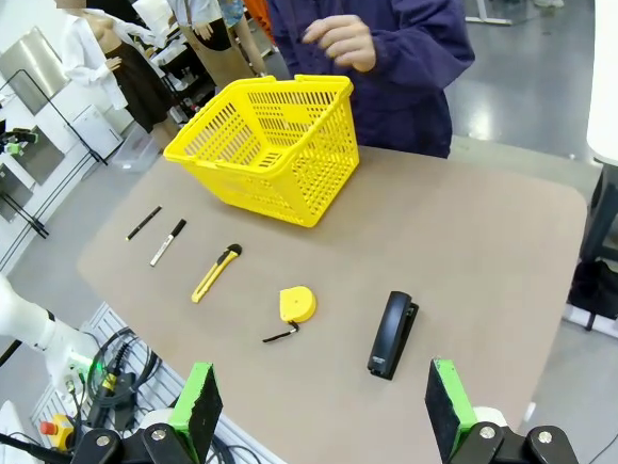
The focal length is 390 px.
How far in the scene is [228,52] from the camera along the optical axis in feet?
6.853

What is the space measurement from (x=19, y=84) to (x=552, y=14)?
5171 mm

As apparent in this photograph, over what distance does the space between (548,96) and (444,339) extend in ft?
7.192

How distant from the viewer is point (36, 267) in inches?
123.24

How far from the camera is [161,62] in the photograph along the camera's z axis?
8.749 feet

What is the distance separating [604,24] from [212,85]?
306.8cm

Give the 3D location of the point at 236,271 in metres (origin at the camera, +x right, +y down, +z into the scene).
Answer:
(-0.143, 0.076, 0.745)

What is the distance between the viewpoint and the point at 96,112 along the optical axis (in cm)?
372.0

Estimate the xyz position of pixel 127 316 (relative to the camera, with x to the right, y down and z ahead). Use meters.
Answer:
(-0.413, 0.187, 0.797)

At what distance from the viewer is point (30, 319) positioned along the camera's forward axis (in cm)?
77.4

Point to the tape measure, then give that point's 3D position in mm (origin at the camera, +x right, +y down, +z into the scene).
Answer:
[294, 305], at (-23, 118, 614)

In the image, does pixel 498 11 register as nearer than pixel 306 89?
No

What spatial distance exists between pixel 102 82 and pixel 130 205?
1504 millimetres

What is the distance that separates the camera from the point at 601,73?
2.350 feet

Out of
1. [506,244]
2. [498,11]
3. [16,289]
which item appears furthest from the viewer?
[16,289]

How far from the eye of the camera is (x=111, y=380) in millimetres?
856

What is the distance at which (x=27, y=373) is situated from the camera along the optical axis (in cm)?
230.7

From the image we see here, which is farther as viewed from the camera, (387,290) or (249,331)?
(249,331)
